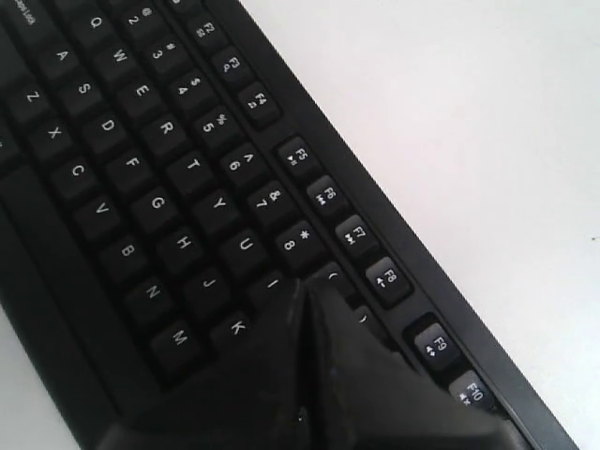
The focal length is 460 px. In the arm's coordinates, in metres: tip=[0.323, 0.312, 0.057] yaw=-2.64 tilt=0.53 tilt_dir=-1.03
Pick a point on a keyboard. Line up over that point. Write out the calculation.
Keyboard: pixel (178, 178)
Where the gripper would land: (303, 322)
Gap right in the image: about -0.049 m
Gap up in the image: about 0.053 m
Image right, in the arm's axes = (cos(yaw), sin(yaw)) = (cos(-2.64), sin(-2.64)) = (-0.877, -0.481)
Image up, in the arm's axes = (-sin(yaw), cos(yaw)) = (0.481, -0.877)
Move = gap right * image right + gap up * image up = -0.049 * (-0.877, -0.481) + 0.053 * (0.481, -0.877) = (0.068, -0.023) m
Target = tip + move = (0.323, 0.312) + (0.068, -0.023) = (0.391, 0.289) m
Distance to move = sqrt(0.068^2 + (-0.023)^2) = 0.072 m
Lined up before moving (within 0.02 m)? 0.072 >= 0.02, so no
